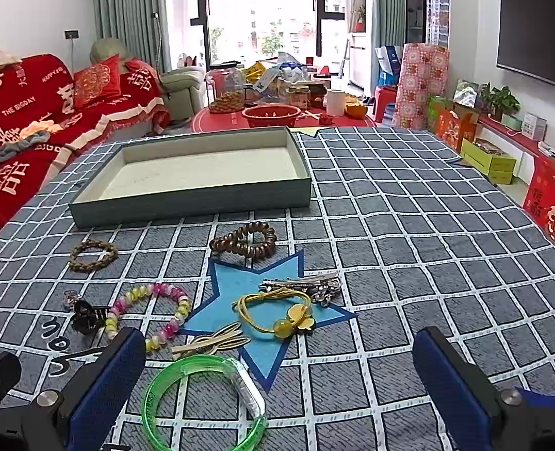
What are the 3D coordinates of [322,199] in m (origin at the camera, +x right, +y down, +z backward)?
(0.053, -0.030, -0.374)

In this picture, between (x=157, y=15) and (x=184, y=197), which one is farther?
(x=157, y=15)

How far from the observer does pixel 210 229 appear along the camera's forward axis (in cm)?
32.8

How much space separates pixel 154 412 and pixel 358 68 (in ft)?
14.940

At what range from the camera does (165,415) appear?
160 mm

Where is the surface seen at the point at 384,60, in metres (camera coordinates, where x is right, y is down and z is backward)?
(1.090, -1.715, -2.830)

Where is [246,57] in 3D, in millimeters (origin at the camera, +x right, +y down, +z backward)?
(-463, -2561, -4330)

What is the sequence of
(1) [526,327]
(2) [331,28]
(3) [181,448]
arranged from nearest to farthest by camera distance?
(3) [181,448] < (1) [526,327] < (2) [331,28]

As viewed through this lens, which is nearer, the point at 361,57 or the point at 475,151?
the point at 475,151

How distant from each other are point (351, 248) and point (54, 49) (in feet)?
10.026

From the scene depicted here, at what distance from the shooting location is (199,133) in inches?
20.08

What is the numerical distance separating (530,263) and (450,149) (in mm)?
325

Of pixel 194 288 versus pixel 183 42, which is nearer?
pixel 194 288

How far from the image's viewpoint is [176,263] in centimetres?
28.2

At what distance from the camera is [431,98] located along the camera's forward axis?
2.299 m

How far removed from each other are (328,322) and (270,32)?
490.6cm

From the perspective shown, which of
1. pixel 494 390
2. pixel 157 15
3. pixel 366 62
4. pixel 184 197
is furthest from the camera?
pixel 366 62

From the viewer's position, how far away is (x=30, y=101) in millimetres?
1423

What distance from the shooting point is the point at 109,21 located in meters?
2.623

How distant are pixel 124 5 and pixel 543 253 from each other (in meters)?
3.888

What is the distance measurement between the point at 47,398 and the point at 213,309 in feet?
0.598

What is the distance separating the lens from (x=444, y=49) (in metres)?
2.060

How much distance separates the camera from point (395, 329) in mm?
212
